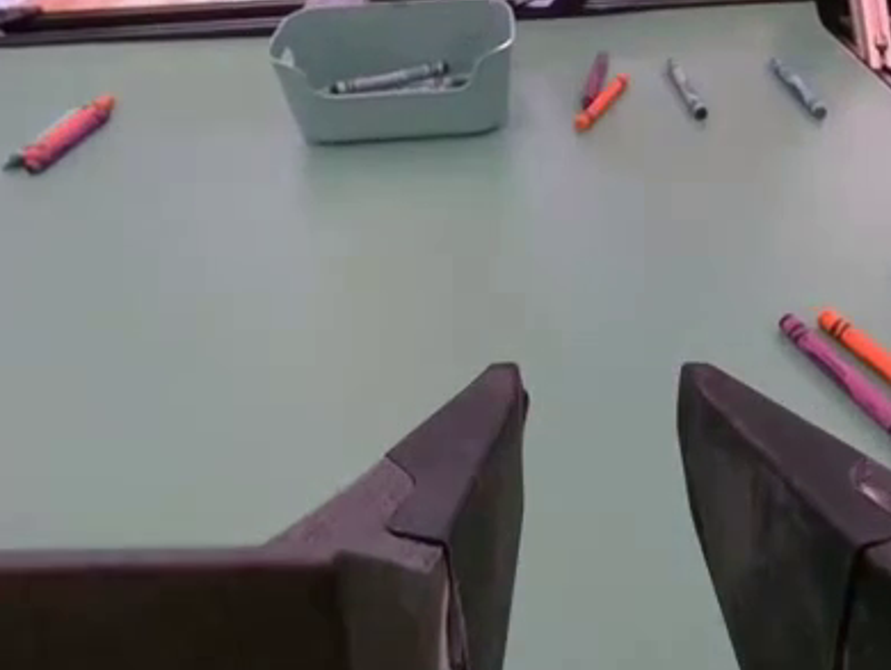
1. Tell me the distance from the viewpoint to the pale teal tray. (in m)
0.528 meters
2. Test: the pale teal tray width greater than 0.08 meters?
yes
